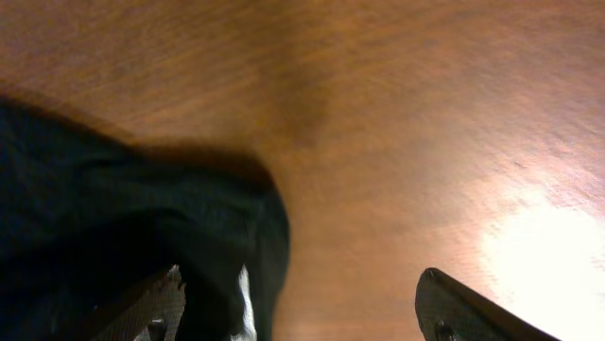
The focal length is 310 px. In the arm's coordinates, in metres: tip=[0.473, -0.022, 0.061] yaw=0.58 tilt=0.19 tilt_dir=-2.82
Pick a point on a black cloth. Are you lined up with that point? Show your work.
Black cloth: at (112, 214)
Going straight down, the gripper lands at: (325, 187)
Error right in the image ~ -0.122 m
Error up in the image ~ -0.022 m
Image right, in the arm's axes = (cos(yaw), sin(yaw)) = (cos(0.58), sin(0.58)) = (0.836, 0.548)
Image up, in the arm's axes = (-sin(yaw), cos(yaw)) = (-0.548, 0.836)
Move = error right * image right + error up * image up = -0.122 * (0.836, 0.548) + (-0.022) * (-0.548, 0.836) = (-0.090, -0.085) m
Goal = tip + move = (0.473, -0.022) + (-0.090, -0.085) = (0.383, -0.107) m
Length of the move = sqrt((-0.090)**2 + (-0.085)**2) = 0.124 m
Lined up (within 0.02 m)? 0.124 >= 0.02, so no
